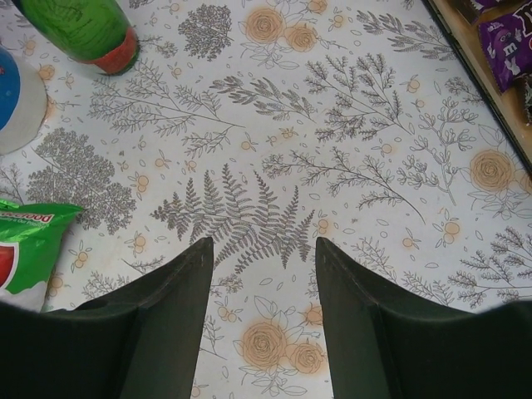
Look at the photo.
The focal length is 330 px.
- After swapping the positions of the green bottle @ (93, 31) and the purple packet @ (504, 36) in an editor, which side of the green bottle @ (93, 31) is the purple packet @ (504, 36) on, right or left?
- left
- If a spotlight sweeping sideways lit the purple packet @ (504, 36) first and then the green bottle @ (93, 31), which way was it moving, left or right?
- left
